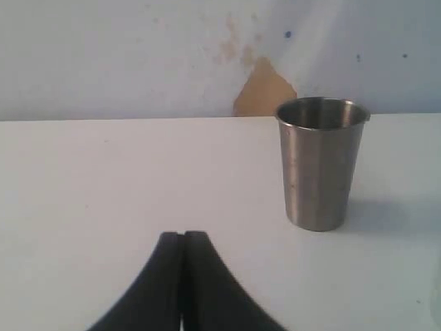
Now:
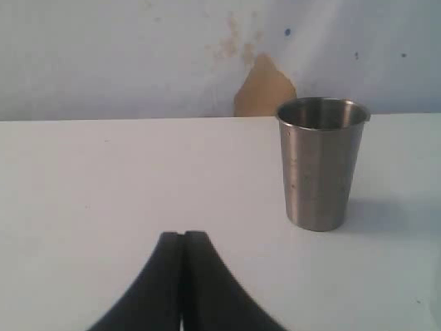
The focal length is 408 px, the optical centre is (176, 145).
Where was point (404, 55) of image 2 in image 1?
[405, 55]
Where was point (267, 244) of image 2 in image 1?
[267, 244]
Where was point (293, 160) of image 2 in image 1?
[293, 159]
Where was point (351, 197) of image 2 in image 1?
[351, 197]
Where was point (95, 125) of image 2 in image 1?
[95, 127]
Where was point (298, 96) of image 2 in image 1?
[298, 96]
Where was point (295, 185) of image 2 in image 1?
[294, 185]
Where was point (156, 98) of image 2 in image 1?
[156, 99]
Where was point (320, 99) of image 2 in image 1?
[320, 99]
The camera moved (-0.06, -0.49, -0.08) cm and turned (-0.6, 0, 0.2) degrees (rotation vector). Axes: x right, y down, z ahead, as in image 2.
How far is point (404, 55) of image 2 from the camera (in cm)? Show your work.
Same point in image 1: (405, 55)
Lens distortion: small
Without the rotation = (405, 55) rotated by (0.6, 0, -0.2) degrees = (405, 50)
Disparity in y = 50 - 55 = -5 px, too small to triangulate
Estimated depth: about 68.6 cm
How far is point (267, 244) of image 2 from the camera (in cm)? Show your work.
Same point in image 1: (267, 244)
Lens distortion: small
Without the rotation = (267, 244) rotated by (0.6, 0, -0.2) degrees = (267, 239)
Disparity in y = 239 - 244 = -5 px, too small to triangulate
Estimated depth: about 41.6 cm
